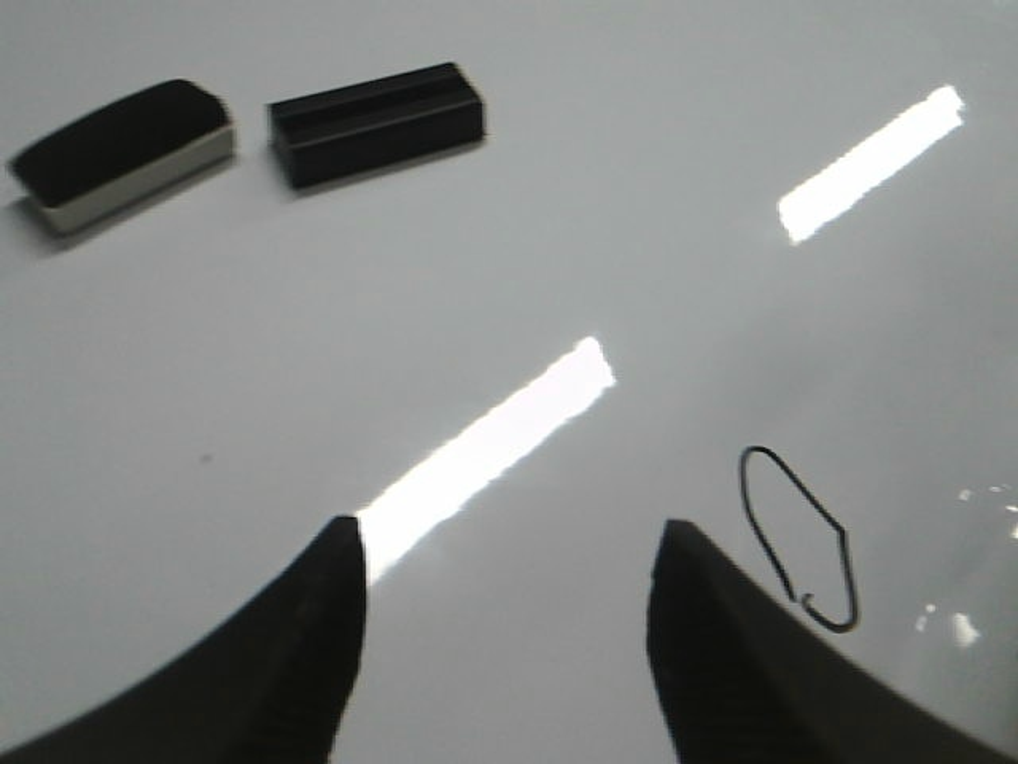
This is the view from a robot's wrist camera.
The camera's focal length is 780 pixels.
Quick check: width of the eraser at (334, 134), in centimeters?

It's about 5.2 centimeters across.

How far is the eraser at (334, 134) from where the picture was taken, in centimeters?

Depth: 45.3 centimeters.

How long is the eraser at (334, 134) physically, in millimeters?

About 125 millimeters, I think.

